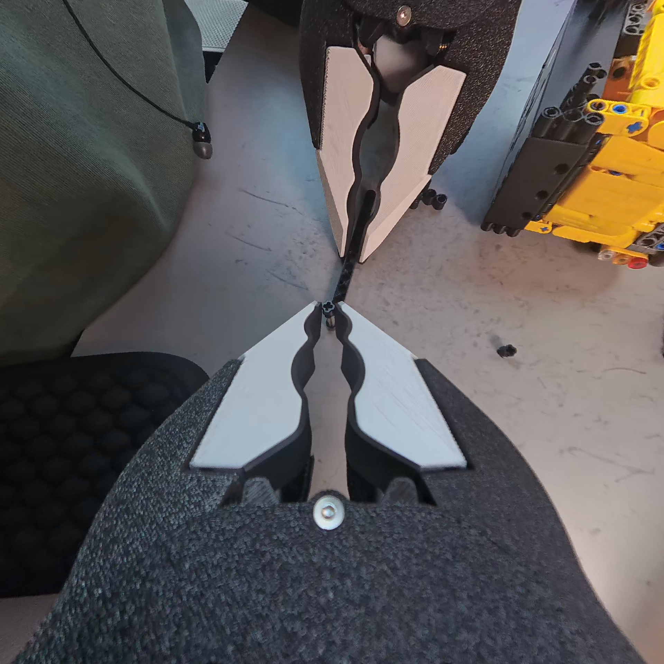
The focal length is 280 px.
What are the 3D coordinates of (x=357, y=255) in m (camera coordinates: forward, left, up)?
(0.189, -0.017, 0.052)

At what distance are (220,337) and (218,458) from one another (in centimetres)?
13.6

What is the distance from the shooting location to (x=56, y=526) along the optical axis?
0.491 feet

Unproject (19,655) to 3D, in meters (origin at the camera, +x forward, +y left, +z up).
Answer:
(0.040, 0.045, -0.046)

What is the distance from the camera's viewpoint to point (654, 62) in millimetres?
117

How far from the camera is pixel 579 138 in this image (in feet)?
0.39

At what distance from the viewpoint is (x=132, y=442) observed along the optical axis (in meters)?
0.16

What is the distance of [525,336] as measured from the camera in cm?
17.7

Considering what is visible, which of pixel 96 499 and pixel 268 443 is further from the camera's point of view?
pixel 96 499

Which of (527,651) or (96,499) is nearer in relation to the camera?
(527,651)

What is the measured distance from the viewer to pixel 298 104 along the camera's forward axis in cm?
22.5

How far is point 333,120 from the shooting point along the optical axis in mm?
143

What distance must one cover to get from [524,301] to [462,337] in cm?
4.8

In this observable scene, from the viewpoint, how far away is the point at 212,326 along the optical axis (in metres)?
0.19

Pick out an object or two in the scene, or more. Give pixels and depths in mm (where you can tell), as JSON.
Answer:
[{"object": "black padded cushion", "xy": [72, 449], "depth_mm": 158}, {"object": "pin", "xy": [329, 307]}, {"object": "beam", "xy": [344, 273], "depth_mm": 185}, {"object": "green cloth", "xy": [72, 180], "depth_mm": 143}]

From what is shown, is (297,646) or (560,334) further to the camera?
(560,334)

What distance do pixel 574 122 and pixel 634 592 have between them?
0.759ft

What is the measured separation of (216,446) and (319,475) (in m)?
0.12
